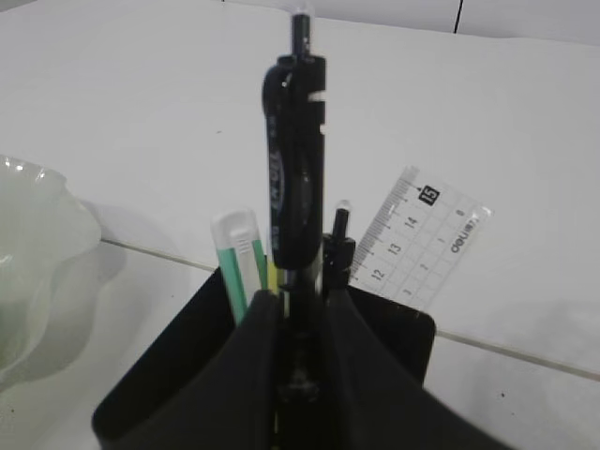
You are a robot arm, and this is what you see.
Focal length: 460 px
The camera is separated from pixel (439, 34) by 27.0 inches.
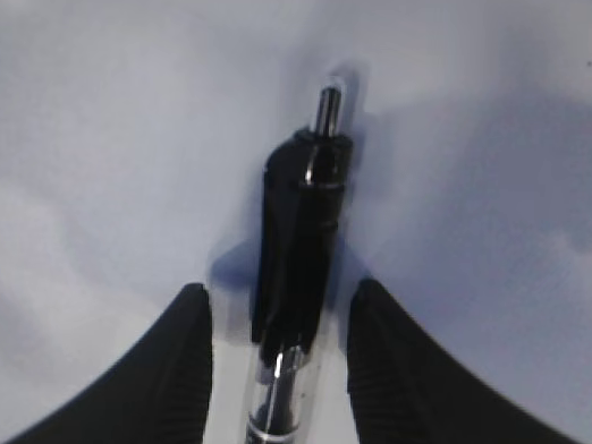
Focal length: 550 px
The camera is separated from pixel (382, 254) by 4.6 inches.
